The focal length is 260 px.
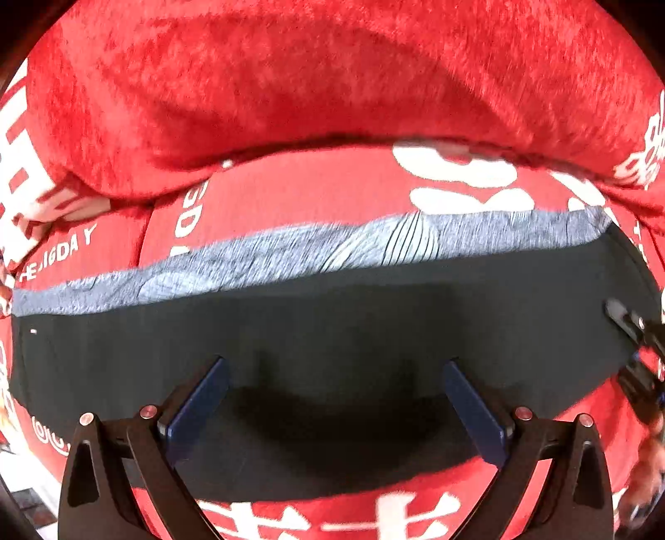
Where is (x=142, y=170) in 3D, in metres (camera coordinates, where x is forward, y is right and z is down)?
(0.187, -0.196, -0.114)

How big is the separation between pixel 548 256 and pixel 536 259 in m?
0.015

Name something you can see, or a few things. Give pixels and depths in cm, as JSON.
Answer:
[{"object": "grey patterned strip", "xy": [291, 254], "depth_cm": 15.9}, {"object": "red cover", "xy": [291, 83], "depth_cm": 12.5}, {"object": "black pants", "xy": [333, 332], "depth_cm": 15.0}]

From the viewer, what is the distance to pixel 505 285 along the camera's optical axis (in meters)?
0.148

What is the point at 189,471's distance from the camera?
0.136 m

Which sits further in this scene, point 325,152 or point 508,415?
point 325,152

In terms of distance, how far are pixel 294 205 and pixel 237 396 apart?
146 mm

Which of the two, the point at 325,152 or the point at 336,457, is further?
the point at 325,152

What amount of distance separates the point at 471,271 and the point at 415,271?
0.129ft

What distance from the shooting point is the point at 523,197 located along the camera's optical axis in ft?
0.596

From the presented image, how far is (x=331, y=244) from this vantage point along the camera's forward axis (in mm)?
158

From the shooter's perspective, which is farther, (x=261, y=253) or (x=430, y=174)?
(x=430, y=174)

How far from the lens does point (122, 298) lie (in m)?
0.169

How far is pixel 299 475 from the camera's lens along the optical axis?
0.133 metres

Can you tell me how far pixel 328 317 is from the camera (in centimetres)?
15.2

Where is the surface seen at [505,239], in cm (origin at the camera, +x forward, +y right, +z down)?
(15.5, 12.4, -3.2)

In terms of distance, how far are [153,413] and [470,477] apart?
0.195 m

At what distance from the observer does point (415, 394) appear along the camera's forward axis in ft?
0.458
